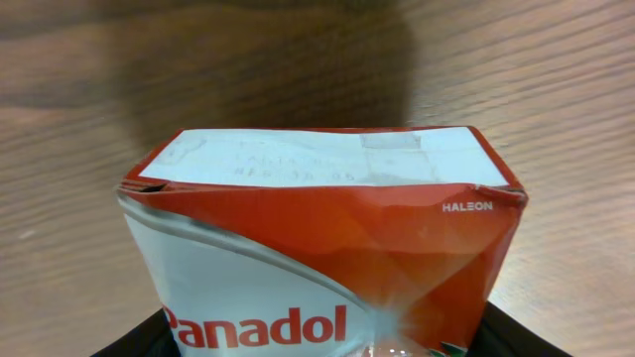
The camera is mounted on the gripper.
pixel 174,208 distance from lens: 6 centimetres
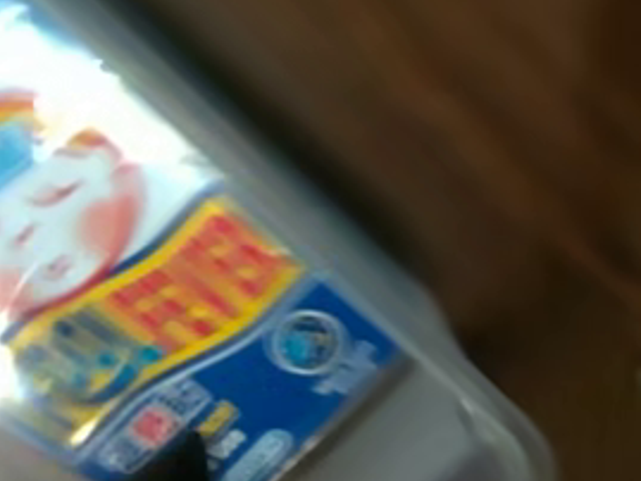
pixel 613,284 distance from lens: 28 centimetres
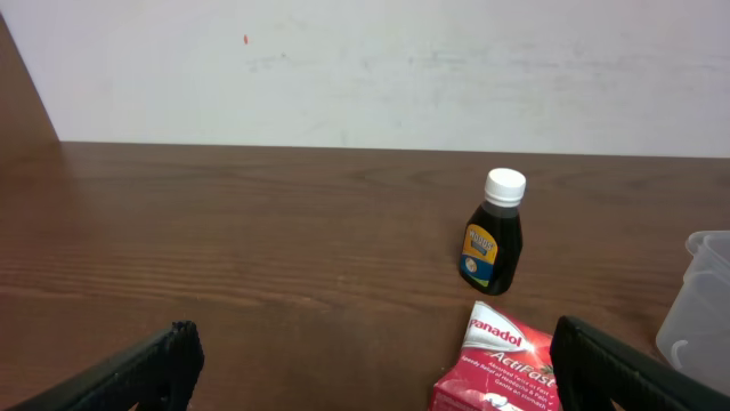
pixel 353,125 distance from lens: 59 centimetres
